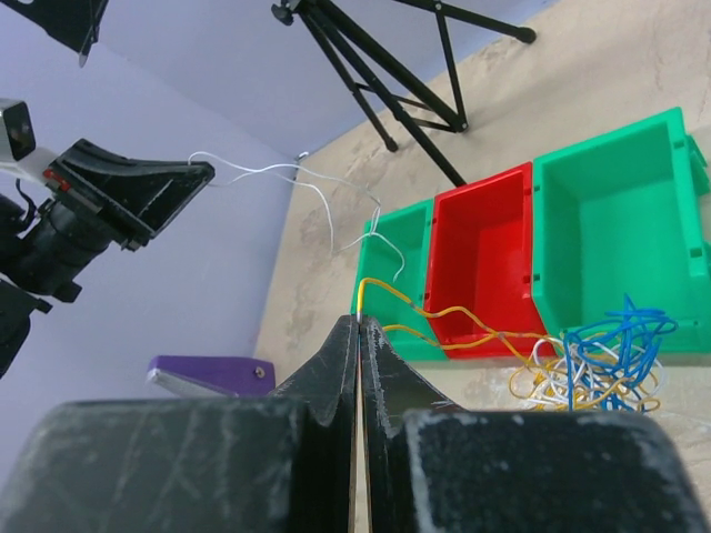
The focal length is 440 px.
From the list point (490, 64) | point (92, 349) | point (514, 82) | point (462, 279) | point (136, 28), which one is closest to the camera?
point (462, 279)

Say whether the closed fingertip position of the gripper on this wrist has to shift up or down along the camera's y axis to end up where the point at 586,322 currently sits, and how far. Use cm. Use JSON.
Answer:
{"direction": "down", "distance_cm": 2.8}

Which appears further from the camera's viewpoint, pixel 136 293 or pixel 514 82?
pixel 136 293

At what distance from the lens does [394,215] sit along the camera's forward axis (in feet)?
1.803

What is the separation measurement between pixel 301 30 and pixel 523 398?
677 millimetres

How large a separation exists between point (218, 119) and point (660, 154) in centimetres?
87.5

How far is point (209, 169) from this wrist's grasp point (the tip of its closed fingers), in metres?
0.319

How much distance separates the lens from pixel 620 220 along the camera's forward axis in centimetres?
41.2

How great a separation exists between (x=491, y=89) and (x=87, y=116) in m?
0.715

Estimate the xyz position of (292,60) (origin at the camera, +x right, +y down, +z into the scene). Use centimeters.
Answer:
(-13.2, -39.3, 80.3)

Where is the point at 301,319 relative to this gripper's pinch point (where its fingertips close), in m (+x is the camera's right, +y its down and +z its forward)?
(-0.110, 0.064, 0.629)

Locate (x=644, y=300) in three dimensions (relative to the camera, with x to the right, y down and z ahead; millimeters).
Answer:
(242, 23, 374)

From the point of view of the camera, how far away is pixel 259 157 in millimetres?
1031

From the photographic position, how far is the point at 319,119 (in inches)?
36.70

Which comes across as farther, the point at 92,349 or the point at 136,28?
the point at 136,28

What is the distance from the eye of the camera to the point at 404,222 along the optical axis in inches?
21.79

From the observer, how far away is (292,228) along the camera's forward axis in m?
0.931

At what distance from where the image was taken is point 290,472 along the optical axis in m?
0.033

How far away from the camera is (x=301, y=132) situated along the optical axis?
3.234ft

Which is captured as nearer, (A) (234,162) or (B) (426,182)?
(B) (426,182)

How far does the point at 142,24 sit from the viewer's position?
78.6 centimetres

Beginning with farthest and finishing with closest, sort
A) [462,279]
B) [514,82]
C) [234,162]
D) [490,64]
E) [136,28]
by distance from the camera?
[234,162] → [136,28] → [490,64] → [514,82] → [462,279]

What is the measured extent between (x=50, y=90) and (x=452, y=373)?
2.736 ft

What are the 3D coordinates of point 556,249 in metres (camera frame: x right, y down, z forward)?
(0.173, -0.022, 0.393)

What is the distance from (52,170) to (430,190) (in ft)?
1.486

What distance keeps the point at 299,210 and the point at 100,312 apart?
16.57 inches

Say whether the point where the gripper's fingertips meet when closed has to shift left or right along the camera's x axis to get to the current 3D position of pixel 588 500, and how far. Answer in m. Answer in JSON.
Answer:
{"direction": "right", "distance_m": 0.016}
